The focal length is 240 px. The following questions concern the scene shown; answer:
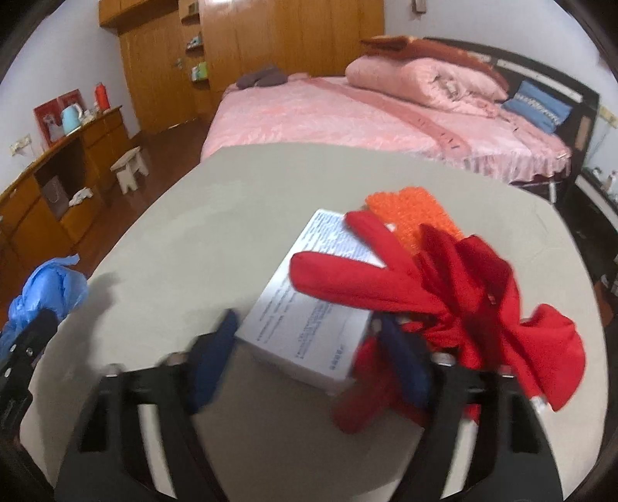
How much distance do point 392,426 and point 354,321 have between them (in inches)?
2.53

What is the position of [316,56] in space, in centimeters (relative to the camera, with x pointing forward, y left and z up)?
(216.6, -7.2, 240.9)

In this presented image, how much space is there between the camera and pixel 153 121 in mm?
2478

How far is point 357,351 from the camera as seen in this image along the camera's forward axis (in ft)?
0.305

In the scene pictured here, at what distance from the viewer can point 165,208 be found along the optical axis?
0.782 ft

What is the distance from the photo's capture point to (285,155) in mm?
297

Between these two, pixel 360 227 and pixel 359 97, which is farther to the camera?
pixel 359 97

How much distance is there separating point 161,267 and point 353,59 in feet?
10.987

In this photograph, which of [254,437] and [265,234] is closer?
[254,437]

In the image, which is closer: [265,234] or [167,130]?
[265,234]

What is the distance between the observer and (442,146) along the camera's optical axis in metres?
0.514

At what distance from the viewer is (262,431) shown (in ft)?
0.314

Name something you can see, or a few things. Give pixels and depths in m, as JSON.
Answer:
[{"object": "box", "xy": [309, 309], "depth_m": 0.107}]

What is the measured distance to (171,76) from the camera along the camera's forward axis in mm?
2116

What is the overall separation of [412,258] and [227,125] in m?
0.681

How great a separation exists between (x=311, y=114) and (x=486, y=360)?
73.8 centimetres

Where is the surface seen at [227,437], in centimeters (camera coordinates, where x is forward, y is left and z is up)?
(9.2, 4.4, -9.9)

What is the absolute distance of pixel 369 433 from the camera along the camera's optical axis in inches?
3.64
